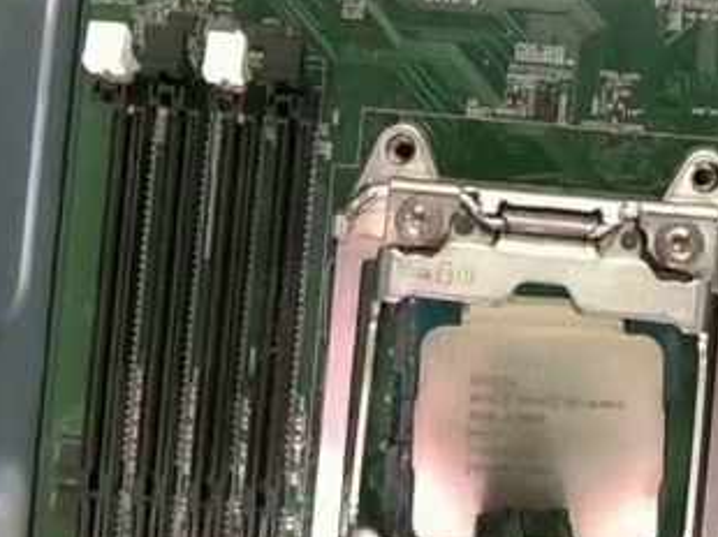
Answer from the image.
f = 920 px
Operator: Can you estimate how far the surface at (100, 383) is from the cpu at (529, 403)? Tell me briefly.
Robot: Best guess: 7.9 cm.
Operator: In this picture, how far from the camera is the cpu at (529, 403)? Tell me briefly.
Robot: Somewhere near 15.8 cm.
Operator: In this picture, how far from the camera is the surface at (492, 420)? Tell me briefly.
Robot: The surface at (492, 420) sits about 15.9 cm away.
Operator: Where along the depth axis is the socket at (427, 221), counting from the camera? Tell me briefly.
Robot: Somewhere near 16.3 cm.
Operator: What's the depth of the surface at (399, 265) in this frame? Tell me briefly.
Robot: It's 16.5 cm away.
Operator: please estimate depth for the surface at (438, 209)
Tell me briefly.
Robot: 16.2 cm, roughly.
